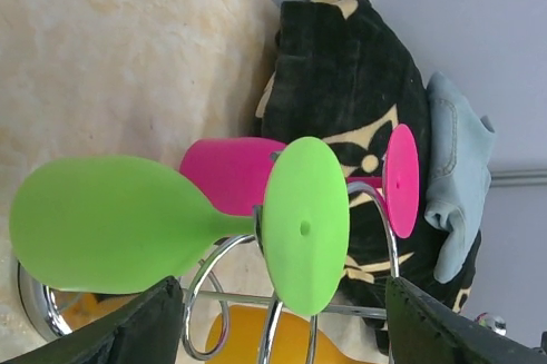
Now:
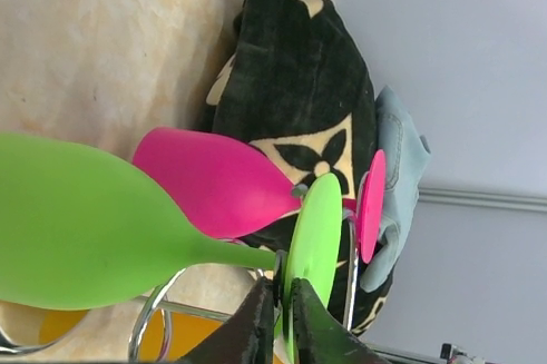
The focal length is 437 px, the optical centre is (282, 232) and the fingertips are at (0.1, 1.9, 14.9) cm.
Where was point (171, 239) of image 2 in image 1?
[191, 220]
